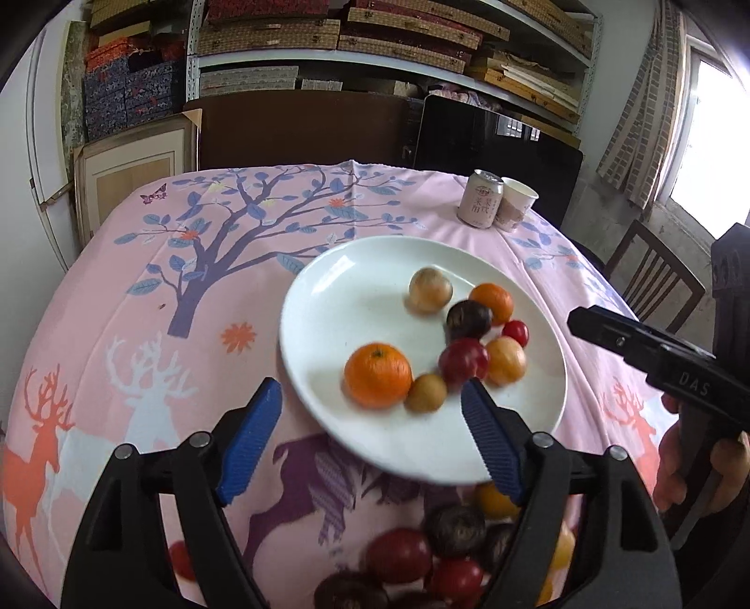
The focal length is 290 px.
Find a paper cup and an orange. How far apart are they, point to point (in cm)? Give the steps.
Paper cup: at (519, 197), depth ≈ 41.5 cm
Orange: at (376, 373), depth ≈ 18.1 cm
Difference across the image ≈ 33.7 cm
Depth difference = 41.5 − 18.1 = 23.4 cm
Straight-line distance = √(difference across the image² + depth difference²) = √(33.7² + 23.4²) = 41.0 cm
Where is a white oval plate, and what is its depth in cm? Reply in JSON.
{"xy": [345, 301], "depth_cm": 26.5}
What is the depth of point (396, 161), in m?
1.100
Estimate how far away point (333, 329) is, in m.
0.244
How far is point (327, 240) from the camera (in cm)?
35.6
